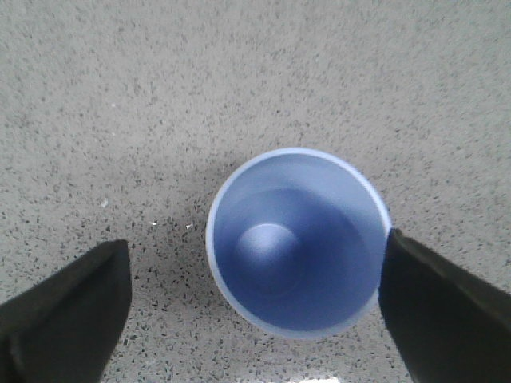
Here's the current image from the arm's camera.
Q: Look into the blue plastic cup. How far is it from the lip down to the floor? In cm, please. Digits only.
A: 10.6
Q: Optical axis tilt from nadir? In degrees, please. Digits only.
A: 17
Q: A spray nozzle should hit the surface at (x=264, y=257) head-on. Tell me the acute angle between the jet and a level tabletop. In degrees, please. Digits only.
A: 89
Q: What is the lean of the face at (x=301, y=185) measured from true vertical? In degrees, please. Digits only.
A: 5
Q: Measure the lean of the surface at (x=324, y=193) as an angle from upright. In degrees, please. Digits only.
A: 4
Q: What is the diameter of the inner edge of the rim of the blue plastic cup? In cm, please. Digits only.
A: 7.3
